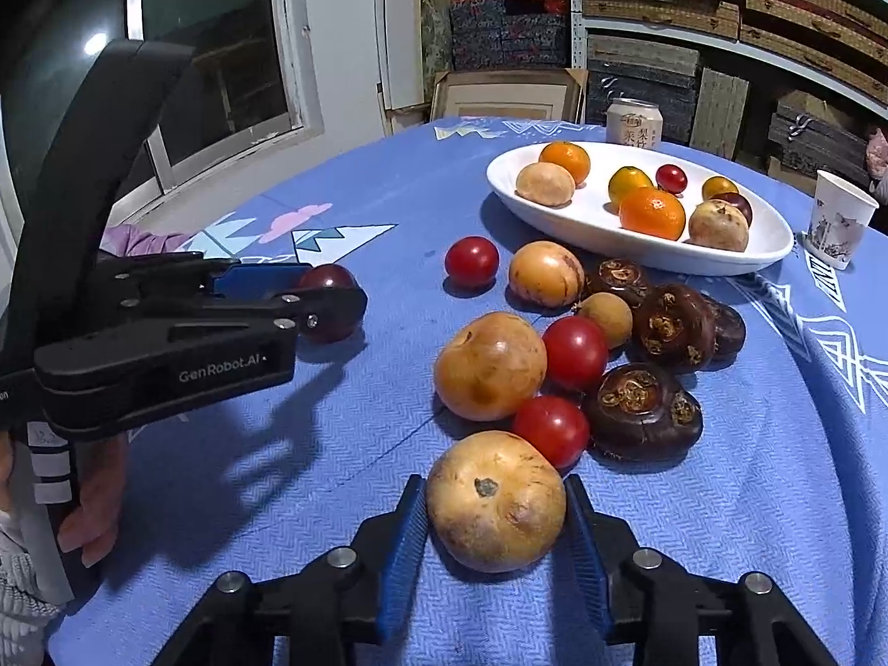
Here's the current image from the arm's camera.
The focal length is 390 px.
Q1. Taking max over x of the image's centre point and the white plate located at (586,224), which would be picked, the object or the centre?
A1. the object

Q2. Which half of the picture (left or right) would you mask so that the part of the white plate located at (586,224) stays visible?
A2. left

